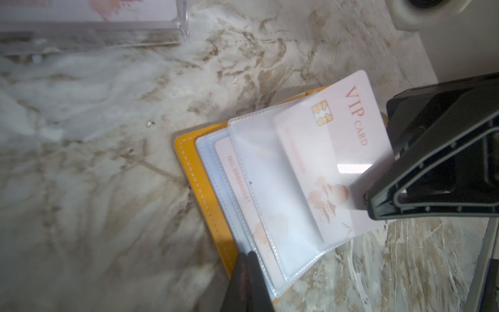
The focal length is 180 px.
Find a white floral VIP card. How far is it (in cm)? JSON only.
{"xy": [331, 132], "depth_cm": 9.8}
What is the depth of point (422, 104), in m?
0.11
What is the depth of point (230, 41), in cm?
13.0
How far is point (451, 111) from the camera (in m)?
0.10
